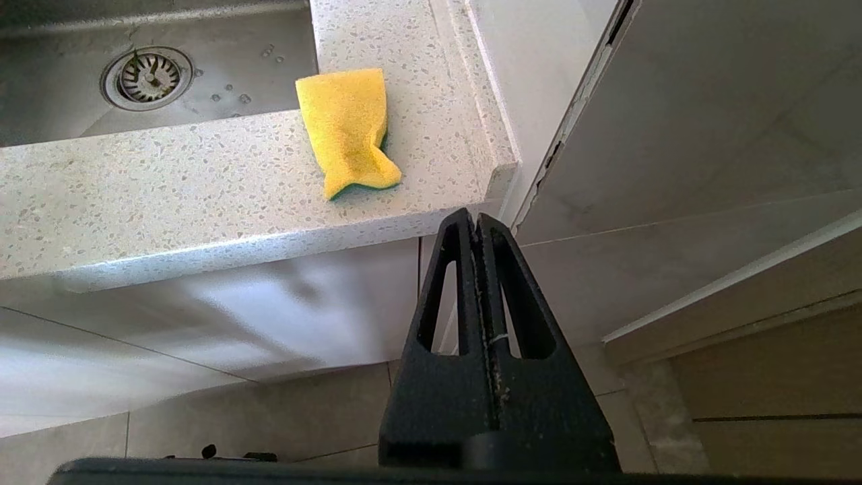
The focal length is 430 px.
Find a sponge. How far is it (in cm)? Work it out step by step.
Location: (351, 132)
Edge pixels: (310, 140), (387, 125)
Size in pixels = sqrt((387 - 310)**2 + (140 - 125)**2) = 78 px
True size ~ 5.0 cm
Distance from the camera = focal length * true size / size in pixels = 430 * 5.0 / 78 = 27.6 cm
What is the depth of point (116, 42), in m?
0.628
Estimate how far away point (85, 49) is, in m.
0.619
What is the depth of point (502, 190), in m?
0.287
